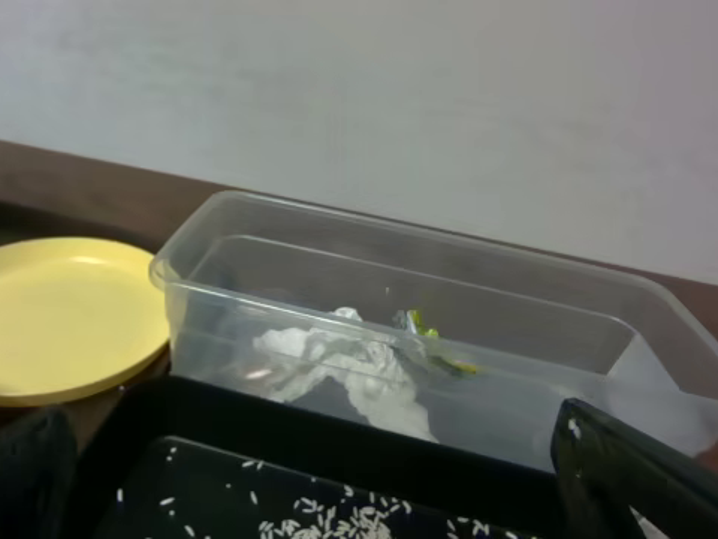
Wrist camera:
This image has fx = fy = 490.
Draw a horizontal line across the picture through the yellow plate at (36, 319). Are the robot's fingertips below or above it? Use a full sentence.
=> In the picture, the robot's fingertips are below the yellow plate at (36, 319).
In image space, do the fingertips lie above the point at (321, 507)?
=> Yes.
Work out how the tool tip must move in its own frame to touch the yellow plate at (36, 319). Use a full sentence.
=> It's 19.7 cm to the left, 11.0 cm down and 23.2 cm forward in the gripper's frame.
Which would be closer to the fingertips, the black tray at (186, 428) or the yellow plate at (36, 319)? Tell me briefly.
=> The black tray is the nearer one.
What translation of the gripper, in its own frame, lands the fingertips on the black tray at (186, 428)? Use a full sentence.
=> It's 6.9 cm to the left, 13.0 cm down and 14.4 cm forward in the gripper's frame.
